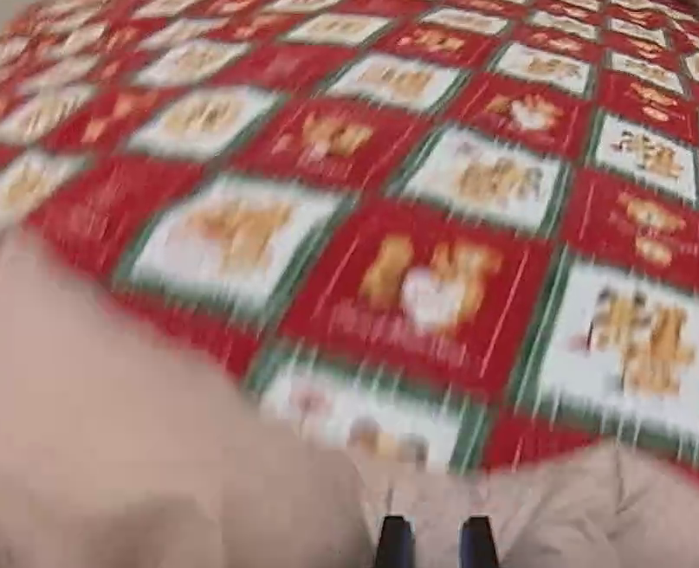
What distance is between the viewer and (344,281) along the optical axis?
0.22m

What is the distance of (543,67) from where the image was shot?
0.40 meters

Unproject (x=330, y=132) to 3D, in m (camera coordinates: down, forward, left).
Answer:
(-0.090, 0.308, 0.013)

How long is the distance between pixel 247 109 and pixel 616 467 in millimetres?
301

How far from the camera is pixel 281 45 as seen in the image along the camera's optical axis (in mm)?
425

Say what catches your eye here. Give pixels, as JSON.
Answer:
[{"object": "coat", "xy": [115, 468]}]

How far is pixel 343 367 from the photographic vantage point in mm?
195

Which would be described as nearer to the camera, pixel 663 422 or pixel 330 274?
pixel 663 422

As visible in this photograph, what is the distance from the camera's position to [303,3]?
540mm

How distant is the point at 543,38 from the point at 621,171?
245mm

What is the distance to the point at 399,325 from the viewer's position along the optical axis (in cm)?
20.7

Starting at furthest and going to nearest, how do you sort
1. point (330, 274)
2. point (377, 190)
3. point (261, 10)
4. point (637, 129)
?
point (261, 10)
point (637, 129)
point (377, 190)
point (330, 274)

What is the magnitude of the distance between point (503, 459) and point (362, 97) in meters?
0.26

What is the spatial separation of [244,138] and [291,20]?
250mm

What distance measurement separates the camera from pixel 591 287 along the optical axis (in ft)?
0.71

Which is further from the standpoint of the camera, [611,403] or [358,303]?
[358,303]

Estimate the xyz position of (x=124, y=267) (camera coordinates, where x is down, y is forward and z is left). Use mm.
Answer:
(-12, 234, 105)

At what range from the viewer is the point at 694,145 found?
1.094 feet
